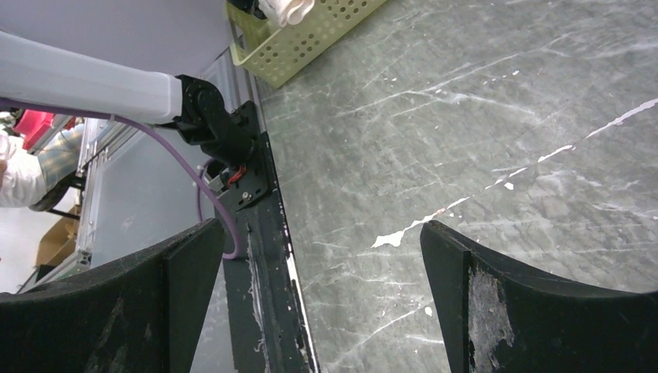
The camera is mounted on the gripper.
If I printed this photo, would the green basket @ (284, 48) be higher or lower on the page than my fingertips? higher
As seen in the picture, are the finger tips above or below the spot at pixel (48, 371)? above
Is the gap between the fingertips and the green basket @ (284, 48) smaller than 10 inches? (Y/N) N
